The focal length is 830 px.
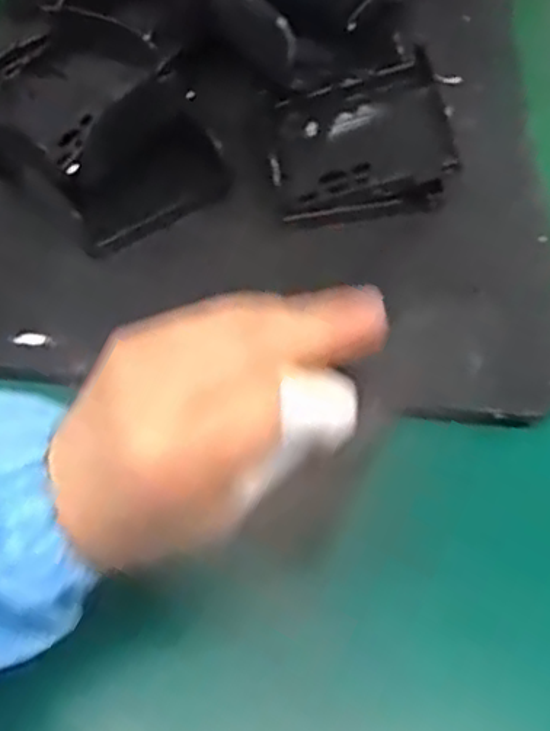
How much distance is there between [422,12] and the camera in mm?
672

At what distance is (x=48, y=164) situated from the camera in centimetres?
48.2

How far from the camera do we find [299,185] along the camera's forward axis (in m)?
0.554

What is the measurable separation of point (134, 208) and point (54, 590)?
28.0 cm

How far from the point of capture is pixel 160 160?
0.524 m

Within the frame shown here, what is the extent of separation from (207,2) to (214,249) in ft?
0.616

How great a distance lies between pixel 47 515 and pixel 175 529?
4.6cm

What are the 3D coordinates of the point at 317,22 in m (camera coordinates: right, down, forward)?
(0.031, -0.245, 0.573)

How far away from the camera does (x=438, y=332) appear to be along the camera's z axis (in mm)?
477

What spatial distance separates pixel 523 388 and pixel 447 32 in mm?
354

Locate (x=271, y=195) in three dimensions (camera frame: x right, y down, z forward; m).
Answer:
(-0.003, -0.116, 0.551)

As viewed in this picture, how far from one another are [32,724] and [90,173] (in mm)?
328

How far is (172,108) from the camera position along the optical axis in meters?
0.522

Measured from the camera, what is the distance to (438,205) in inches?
21.12

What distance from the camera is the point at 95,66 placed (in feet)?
1.761

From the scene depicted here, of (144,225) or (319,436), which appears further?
(144,225)

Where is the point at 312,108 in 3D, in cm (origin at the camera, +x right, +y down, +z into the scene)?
(2.6, -17.8, 55.9)

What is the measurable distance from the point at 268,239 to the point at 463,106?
0.604ft

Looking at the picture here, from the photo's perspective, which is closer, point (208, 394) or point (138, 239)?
point (208, 394)

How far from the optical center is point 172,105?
0.520 metres
